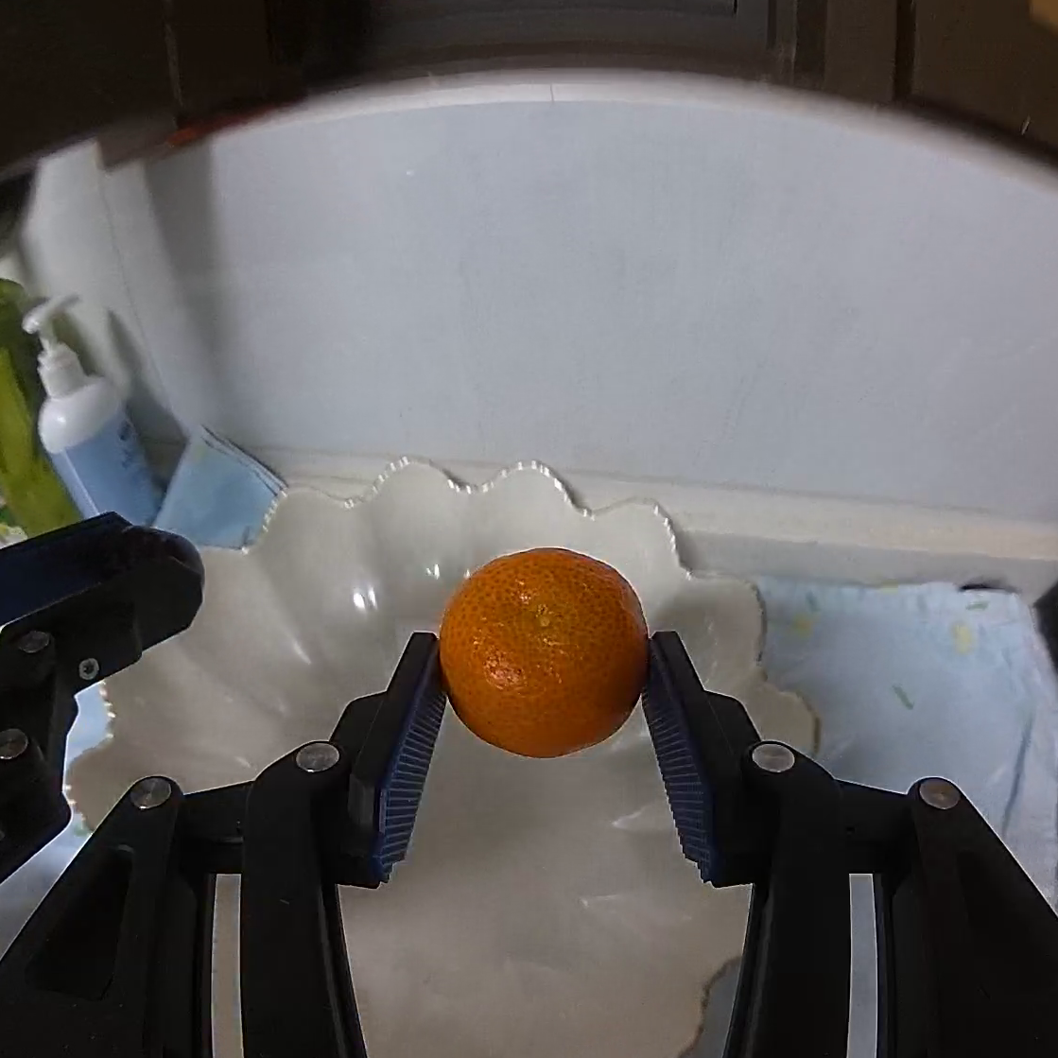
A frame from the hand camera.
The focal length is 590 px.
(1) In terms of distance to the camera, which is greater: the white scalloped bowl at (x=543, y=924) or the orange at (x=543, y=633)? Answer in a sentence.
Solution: It would be the white scalloped bowl.
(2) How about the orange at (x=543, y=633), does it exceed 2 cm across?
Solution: Yes.
